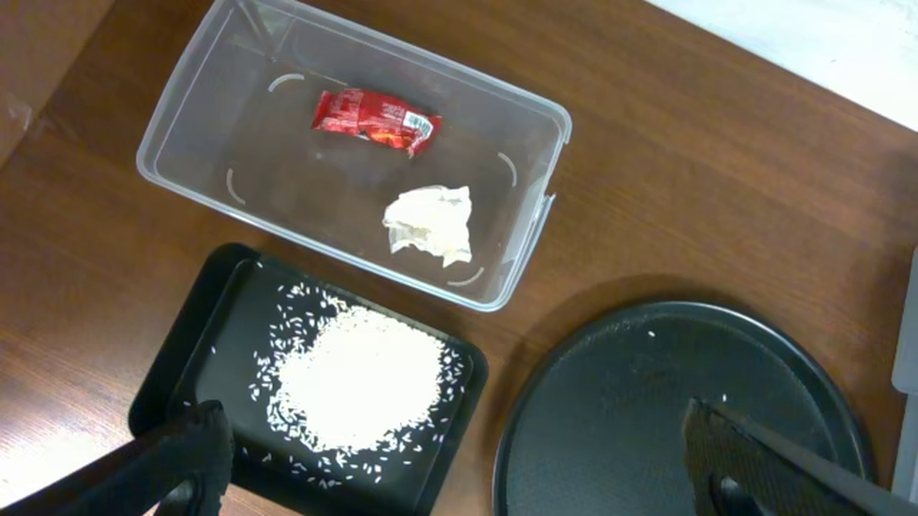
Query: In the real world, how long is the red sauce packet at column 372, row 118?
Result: 11.6 centimetres.
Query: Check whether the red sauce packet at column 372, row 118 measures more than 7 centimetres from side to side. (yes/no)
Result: No.
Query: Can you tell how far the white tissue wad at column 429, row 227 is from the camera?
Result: 43.7 centimetres.
